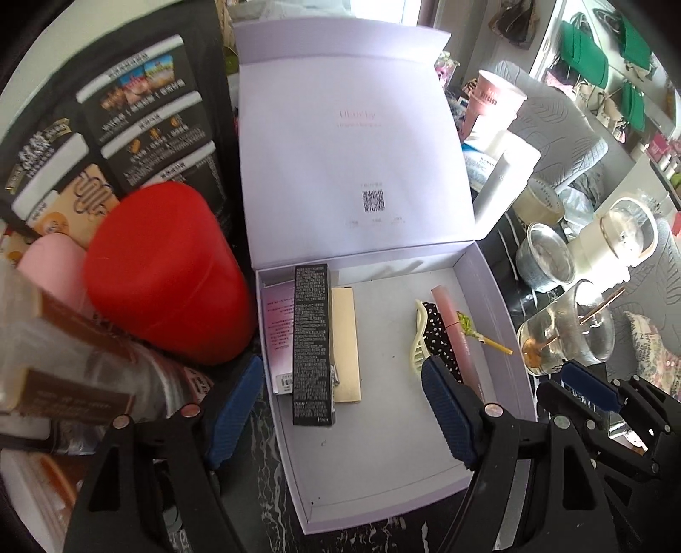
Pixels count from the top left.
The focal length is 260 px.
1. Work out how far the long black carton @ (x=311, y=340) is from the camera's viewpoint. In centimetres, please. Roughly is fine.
17 centimetres
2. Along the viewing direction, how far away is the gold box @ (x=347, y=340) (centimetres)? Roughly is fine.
21 centimetres
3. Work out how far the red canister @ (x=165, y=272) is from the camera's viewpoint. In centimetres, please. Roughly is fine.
11 centimetres
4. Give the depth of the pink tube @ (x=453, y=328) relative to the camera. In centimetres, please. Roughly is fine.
23 centimetres
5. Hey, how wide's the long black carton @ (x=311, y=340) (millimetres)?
26 millimetres
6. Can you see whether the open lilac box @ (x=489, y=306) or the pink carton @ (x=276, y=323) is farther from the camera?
the open lilac box
